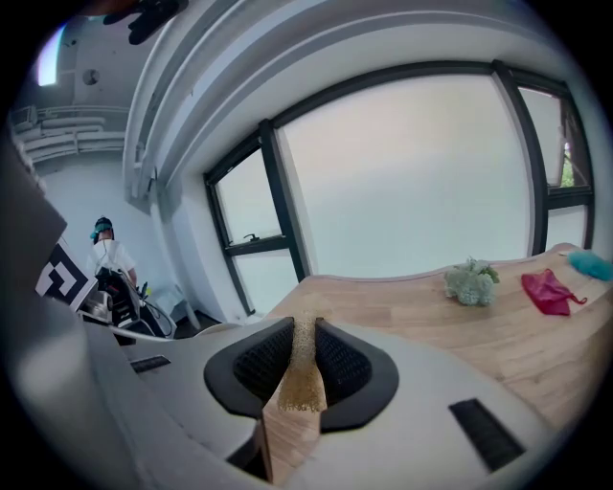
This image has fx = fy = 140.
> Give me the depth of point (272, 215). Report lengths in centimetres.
111.7 cm
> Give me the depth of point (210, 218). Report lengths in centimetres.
133.5 cm
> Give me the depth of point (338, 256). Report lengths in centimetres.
96.5 cm
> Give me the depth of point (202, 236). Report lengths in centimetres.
125.3 cm
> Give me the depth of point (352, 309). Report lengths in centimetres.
37.9 cm
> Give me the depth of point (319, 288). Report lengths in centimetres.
55.1 cm
